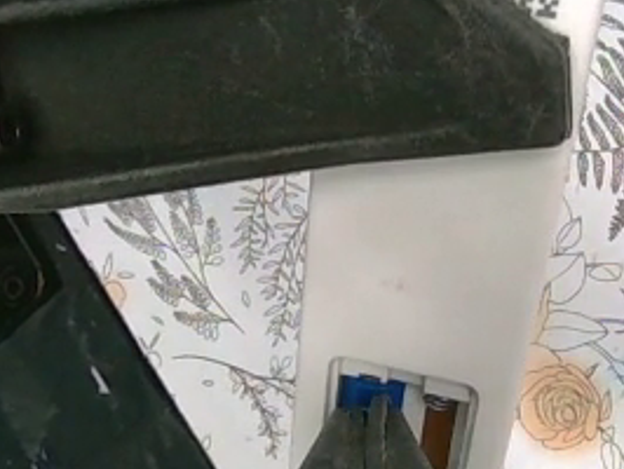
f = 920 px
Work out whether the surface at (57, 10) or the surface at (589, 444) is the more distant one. the surface at (589, 444)
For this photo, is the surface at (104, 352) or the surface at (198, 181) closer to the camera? the surface at (198, 181)
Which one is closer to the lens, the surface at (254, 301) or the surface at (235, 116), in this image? the surface at (235, 116)
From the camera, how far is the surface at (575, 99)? around 11.5 cm
